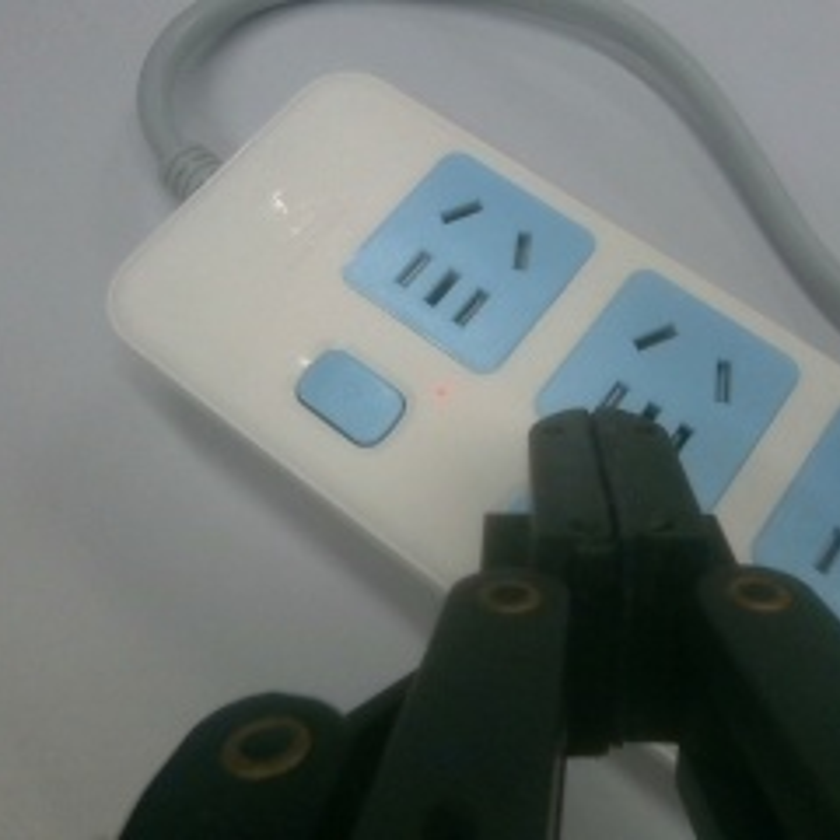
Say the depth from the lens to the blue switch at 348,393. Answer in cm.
12.9 cm.
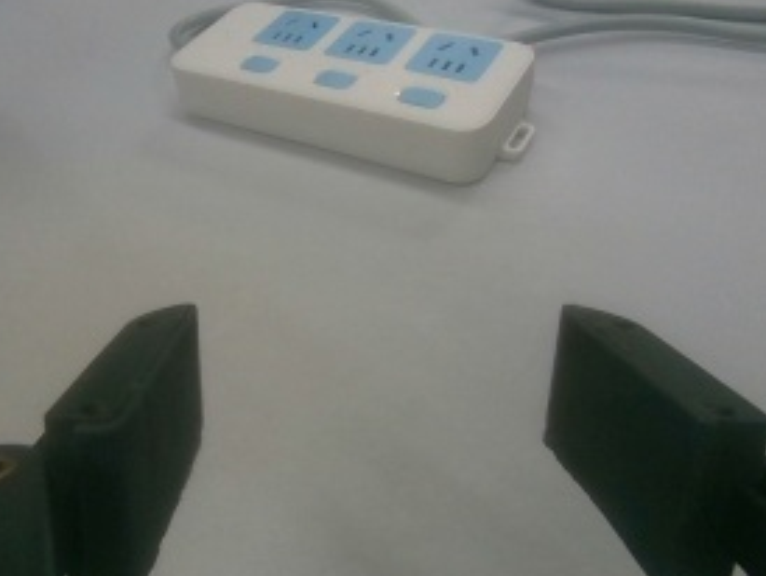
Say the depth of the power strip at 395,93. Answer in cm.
25.8 cm.
